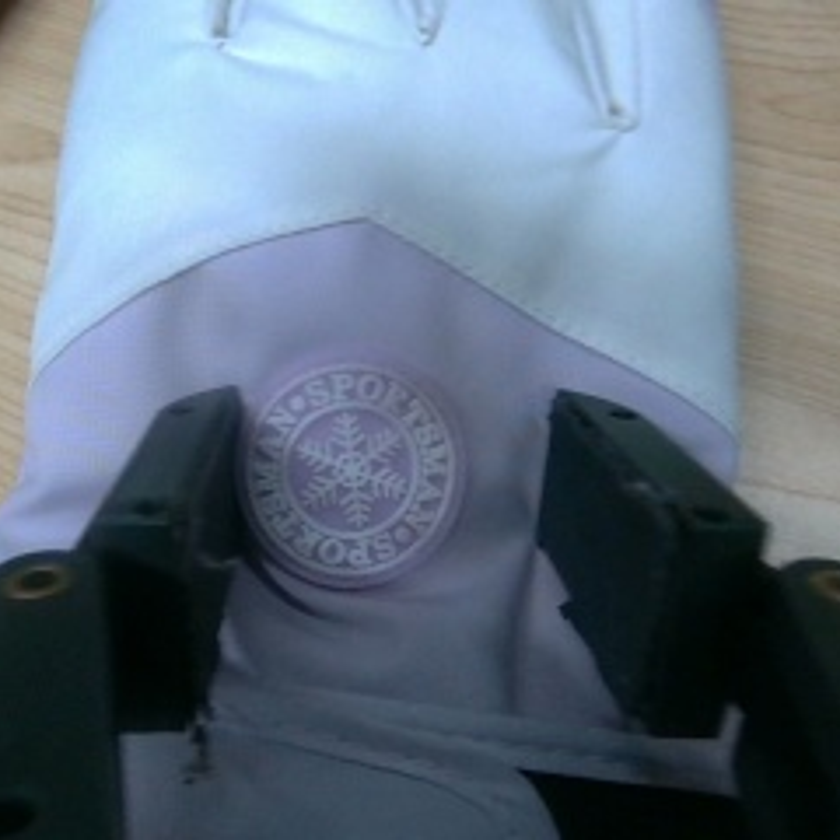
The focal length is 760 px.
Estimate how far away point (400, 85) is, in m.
0.113
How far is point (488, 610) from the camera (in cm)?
8.9
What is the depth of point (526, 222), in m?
0.108
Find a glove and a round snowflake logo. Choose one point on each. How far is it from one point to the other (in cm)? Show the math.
Glove: at (393, 215), depth ≈ 10.4 cm
Round snowflake logo: at (351, 470), depth ≈ 8.8 cm
Difference across the image ≈ 3.5 cm
Depth difference = 10.4 − 8.8 = 1.6 cm
Total distance = √(difference across the image² + depth difference²) = √(3.5² + 1.6²) = 3.8 cm
